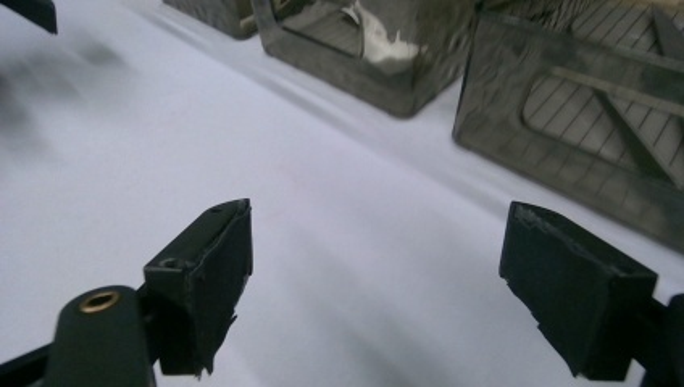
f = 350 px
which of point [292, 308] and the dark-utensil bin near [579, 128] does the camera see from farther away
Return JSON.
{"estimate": "dark-utensil bin near [579, 128]"}
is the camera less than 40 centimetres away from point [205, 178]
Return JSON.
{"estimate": true}
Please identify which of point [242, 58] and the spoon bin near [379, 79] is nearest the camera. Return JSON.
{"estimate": "spoon bin near [379, 79]"}
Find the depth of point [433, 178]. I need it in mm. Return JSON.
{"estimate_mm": 190}
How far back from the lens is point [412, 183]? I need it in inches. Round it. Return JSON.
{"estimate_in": 7}
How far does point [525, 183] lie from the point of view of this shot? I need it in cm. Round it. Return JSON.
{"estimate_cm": 18}
